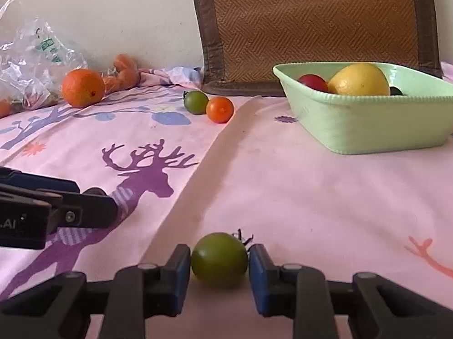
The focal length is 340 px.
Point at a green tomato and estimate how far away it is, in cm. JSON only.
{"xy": [219, 259], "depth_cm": 13.5}
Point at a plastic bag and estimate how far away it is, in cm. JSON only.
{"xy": [17, 62], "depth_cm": 53.9}
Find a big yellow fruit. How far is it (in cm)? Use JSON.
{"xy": [360, 79], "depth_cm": 28.1}
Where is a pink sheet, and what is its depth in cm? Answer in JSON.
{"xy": [317, 199], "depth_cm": 21.6}
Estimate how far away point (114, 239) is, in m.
0.20
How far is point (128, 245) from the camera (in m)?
0.19
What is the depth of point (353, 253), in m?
0.17
